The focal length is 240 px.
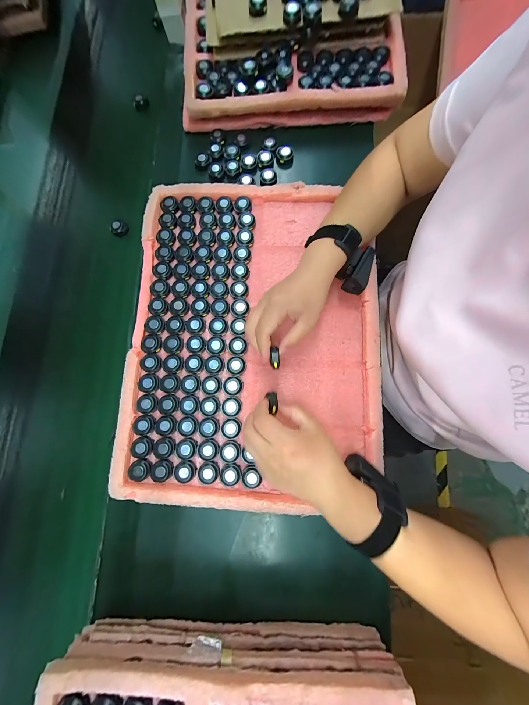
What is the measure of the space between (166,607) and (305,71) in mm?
896

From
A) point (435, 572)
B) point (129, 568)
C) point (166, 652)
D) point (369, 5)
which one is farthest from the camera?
point (369, 5)

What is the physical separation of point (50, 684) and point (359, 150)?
2.899 feet

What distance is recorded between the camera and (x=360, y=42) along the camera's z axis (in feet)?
1.375

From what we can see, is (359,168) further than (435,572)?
Yes

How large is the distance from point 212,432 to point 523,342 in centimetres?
34.5

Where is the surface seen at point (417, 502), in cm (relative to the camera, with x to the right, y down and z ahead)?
(65.5, 64.1, 102.6)

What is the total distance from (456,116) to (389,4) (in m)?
0.354

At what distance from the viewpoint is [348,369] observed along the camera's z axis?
1.189 ft

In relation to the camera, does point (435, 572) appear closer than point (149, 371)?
Yes

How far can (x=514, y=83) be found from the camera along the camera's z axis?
0.182 metres

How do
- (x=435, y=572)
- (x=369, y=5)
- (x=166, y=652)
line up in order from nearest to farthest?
(x=435, y=572) → (x=166, y=652) → (x=369, y=5)

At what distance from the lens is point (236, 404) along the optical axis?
0.350 meters

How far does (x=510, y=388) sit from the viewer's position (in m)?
0.198

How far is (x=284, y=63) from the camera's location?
410 mm

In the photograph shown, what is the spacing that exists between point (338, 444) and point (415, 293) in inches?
8.82

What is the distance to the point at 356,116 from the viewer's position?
0.443 metres

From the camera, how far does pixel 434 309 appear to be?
26.9cm

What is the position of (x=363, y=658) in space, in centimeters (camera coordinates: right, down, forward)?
(11.0, 34.2, 26.8)

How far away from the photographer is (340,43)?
0.419 meters

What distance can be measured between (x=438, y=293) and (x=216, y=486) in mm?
374

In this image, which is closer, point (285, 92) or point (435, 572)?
point (435, 572)

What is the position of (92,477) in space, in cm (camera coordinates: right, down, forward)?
(-51.4, 37.6, 71.9)
